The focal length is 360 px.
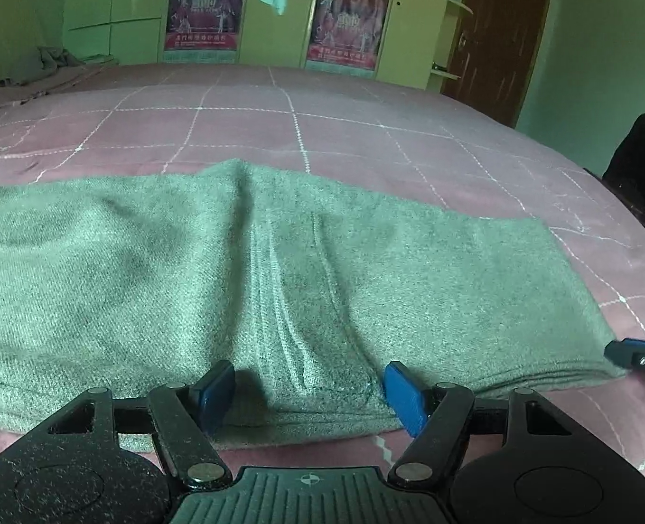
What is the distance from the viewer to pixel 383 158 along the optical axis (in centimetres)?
44.0

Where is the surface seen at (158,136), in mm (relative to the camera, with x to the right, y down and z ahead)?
(-201, -159, 388)

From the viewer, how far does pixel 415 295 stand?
20.2 cm

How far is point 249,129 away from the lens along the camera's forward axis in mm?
446

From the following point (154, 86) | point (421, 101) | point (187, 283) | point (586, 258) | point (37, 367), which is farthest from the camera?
point (421, 101)

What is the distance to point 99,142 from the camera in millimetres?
361

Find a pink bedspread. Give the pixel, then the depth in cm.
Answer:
(358, 146), 45.8 cm

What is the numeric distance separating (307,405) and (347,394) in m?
0.017

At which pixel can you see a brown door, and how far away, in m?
(496,37), 2.117 m

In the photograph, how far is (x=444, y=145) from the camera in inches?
22.45

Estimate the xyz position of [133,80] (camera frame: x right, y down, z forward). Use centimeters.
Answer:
(-47.1, -46.9, 72.0)

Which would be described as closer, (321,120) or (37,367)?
(37,367)

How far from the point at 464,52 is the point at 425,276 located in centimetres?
273.9

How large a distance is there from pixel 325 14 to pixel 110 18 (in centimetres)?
112.8

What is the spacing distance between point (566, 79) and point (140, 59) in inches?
114.05

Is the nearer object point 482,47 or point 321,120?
point 321,120

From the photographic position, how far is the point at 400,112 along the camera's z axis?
71.7cm

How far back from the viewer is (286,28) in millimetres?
1555

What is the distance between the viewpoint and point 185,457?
2.45 inches
